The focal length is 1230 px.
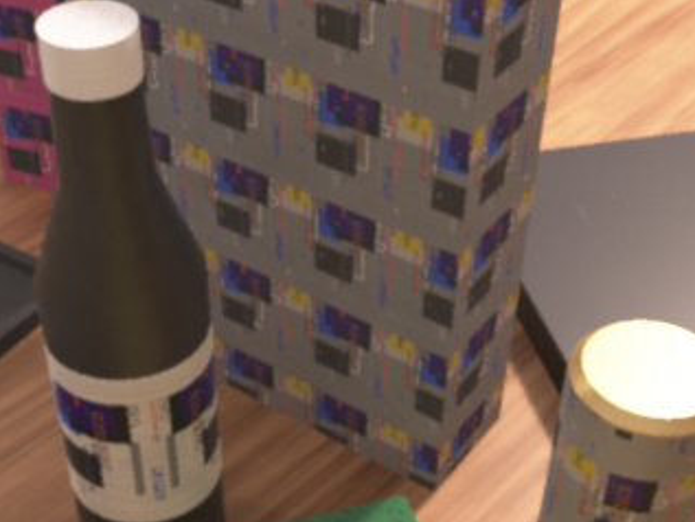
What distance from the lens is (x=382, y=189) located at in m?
0.453

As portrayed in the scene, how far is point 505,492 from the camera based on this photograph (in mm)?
528

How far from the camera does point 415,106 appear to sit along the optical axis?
1.392 feet

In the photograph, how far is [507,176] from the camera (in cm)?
45.7

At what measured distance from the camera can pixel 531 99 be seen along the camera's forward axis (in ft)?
1.472

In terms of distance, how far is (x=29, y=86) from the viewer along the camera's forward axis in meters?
0.658

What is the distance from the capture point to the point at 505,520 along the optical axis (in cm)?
51.6

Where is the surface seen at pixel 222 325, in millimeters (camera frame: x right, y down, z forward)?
(-57, 29, 554)

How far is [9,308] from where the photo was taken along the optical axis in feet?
2.014

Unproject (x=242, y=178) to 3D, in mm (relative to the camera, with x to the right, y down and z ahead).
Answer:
(-42, -33, 495)

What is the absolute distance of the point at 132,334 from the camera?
401mm
